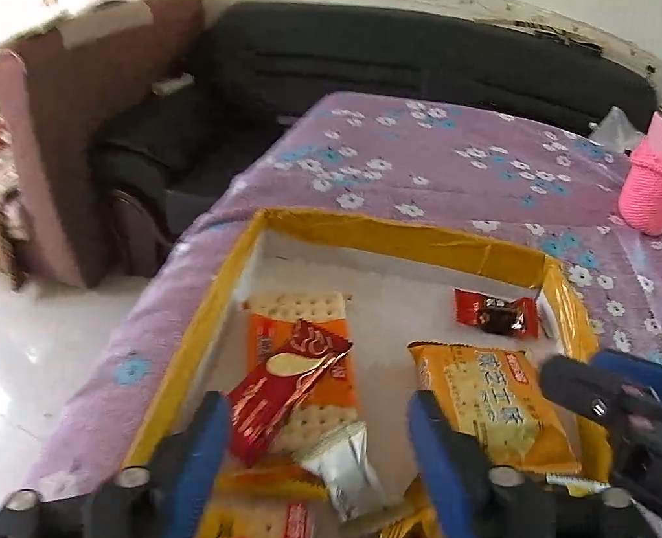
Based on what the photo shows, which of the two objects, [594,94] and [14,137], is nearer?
[14,137]

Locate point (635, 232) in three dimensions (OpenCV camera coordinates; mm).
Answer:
(365, -51, 375)

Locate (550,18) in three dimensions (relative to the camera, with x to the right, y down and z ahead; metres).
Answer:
(0.884, -1.023, 1.194)

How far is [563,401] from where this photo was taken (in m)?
0.12

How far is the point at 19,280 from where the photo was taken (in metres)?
1.21

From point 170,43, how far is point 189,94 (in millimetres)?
243

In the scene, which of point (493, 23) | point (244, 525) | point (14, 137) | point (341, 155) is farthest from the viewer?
point (493, 23)

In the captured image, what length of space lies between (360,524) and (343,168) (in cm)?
33.7

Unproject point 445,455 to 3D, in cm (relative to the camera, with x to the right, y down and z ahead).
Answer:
(2.6, 4.1, 8.0)

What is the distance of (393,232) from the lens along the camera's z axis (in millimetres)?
276

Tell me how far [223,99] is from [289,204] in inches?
50.76

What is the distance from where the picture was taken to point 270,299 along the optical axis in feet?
0.79

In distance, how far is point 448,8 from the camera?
4.221ft

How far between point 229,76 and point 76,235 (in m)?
0.80

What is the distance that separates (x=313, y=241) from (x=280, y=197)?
8.3 cm

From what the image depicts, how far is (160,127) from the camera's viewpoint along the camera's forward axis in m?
1.11

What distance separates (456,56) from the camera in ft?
3.98

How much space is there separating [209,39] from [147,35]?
0.29 m

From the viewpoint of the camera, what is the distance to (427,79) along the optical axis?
125.9 cm

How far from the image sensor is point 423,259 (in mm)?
281

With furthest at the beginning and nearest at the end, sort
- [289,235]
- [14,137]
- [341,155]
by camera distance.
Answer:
[14,137]
[341,155]
[289,235]

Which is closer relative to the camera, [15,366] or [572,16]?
[15,366]

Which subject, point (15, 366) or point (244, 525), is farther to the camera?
point (15, 366)
